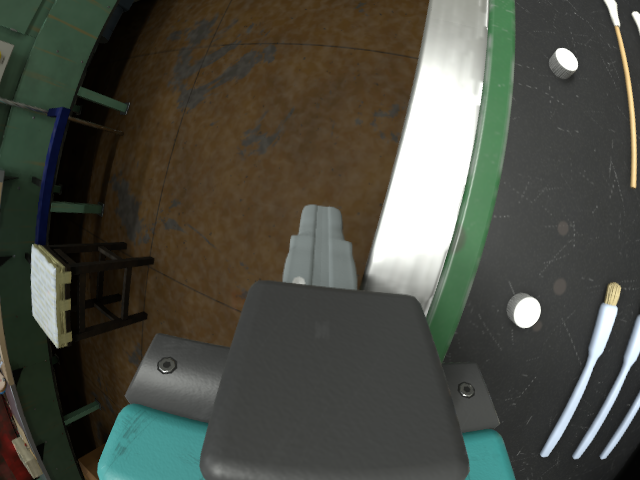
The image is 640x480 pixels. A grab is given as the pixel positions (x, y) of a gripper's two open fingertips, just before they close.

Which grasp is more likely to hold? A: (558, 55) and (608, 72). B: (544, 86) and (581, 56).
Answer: B

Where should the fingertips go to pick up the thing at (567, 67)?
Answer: [[541, 48], [579, 85]]

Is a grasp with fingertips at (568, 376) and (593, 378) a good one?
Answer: Yes

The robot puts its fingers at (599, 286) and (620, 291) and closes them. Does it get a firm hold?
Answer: No

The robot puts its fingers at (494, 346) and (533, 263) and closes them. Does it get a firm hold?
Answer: Yes

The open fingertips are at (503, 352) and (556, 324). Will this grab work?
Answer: No

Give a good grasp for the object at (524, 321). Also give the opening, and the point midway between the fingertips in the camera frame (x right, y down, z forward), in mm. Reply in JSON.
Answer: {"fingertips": [[504, 333], [536, 281]], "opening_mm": 44, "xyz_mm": [144, 49, 173]}

